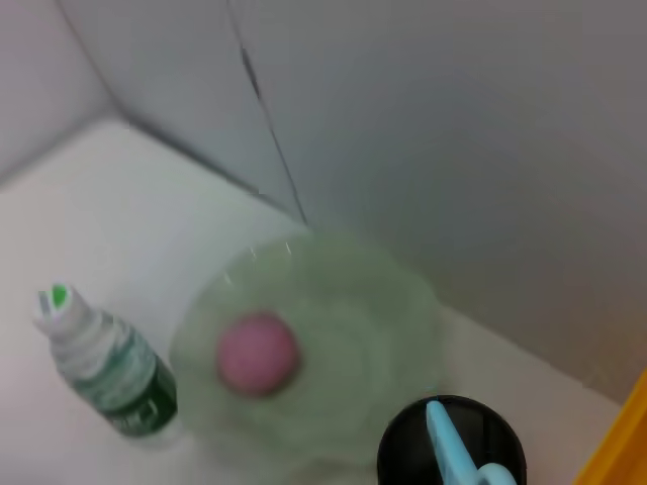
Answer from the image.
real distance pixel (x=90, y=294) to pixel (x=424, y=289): 0.35 meters.
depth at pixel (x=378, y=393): 0.49 meters.
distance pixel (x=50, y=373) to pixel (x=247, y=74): 0.33 meters.
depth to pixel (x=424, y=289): 0.48 meters.
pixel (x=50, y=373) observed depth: 0.57 meters.
